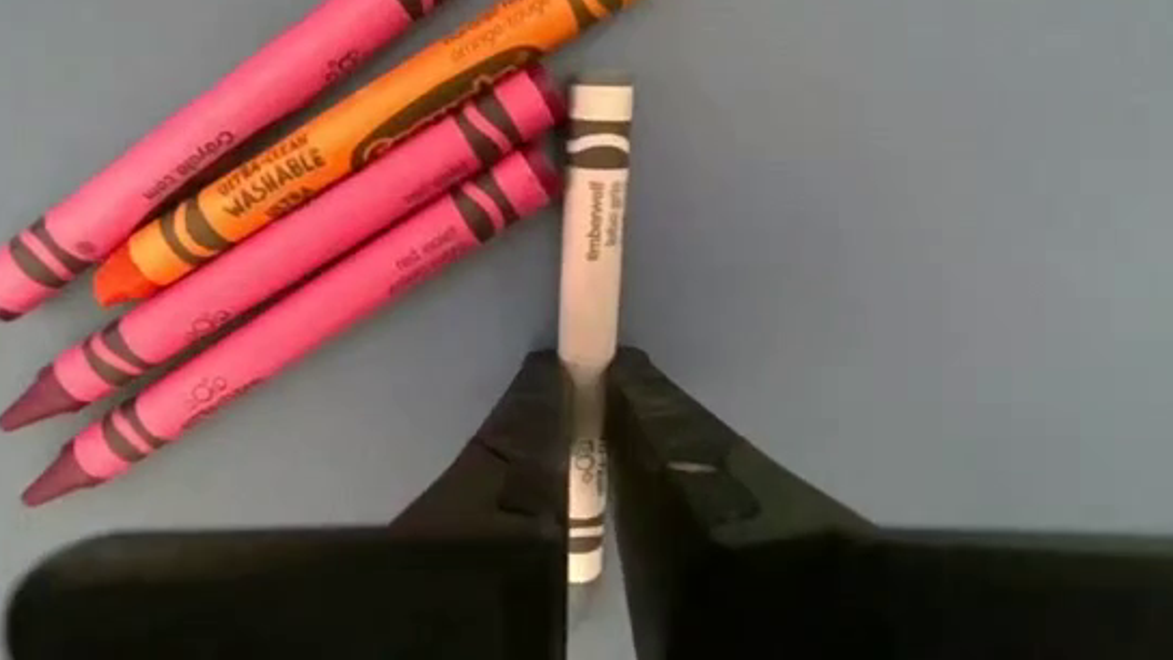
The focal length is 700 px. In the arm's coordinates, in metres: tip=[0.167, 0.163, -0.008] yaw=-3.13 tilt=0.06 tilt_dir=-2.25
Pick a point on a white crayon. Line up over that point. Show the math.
White crayon: at (591, 253)
Going straight down, the gripper lands at: (592, 388)
Offset right in the image ≈ -0.001 m
Offset up in the image ≈ 0.023 m
Image right, in the arm's axes = (cos(yaw), sin(yaw)) = (cos(-3.13), sin(-3.13)) = (-1.000, -0.012)
Image up, in the arm's axes = (-sin(yaw), cos(yaw)) = (0.012, -1.000)
Move = offset right × image right + offset up × image up = -0.001 × (-1.000, -0.012) + 0.023 × (0.012, -1.000) = (0.001, -0.023) m
Target = tip + move = (0.167, 0.163) + (0.001, -0.023) = (0.168, 0.140) m
Length of the move = √(0.001² + (-0.023)²) = 0.023 m
Already lined up (within 0.02 m)? 0.023 ≥ 0.02, so no
